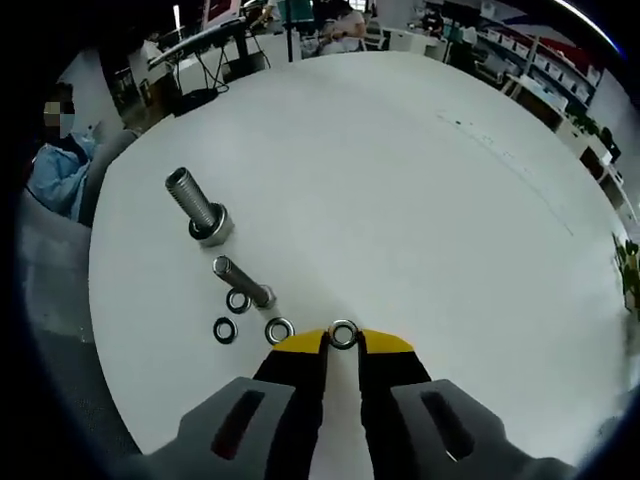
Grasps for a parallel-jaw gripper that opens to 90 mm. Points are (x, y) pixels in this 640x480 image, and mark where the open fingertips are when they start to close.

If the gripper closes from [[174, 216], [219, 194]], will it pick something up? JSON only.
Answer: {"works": true}

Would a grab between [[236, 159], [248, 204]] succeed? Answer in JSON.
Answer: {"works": false, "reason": "misses"}

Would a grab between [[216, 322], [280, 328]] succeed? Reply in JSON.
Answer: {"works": false, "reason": "misses"}

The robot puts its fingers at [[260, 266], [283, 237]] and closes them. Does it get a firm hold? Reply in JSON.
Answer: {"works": false, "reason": "misses"}

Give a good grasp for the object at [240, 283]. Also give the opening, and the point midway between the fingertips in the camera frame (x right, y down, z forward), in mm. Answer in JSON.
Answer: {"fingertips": [[236, 302], [259, 271]], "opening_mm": 22, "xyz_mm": [-48, 27, 105]}

